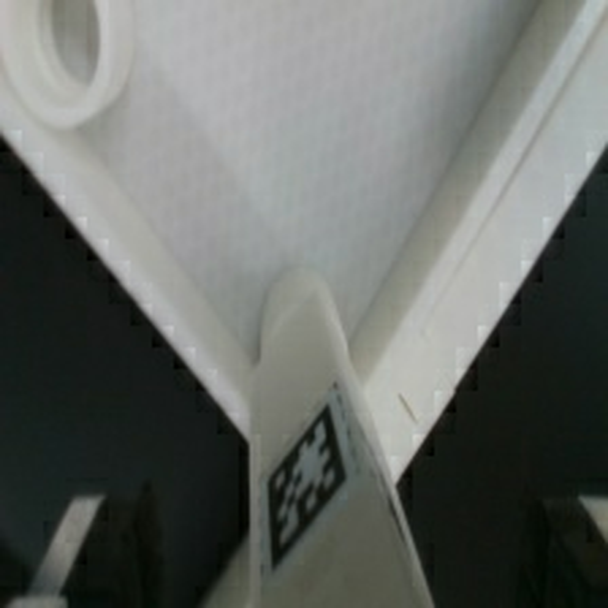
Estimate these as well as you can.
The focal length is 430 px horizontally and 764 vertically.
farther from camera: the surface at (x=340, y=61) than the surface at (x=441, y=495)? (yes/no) No.
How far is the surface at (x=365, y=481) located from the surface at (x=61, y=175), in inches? 4.3 inches.
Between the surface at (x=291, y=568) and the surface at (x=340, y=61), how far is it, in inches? 4.4 inches.
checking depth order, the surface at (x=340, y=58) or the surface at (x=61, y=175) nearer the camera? The surface at (x=61, y=175).
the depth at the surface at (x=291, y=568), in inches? 3.6 inches.
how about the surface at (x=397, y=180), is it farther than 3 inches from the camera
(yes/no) Yes.
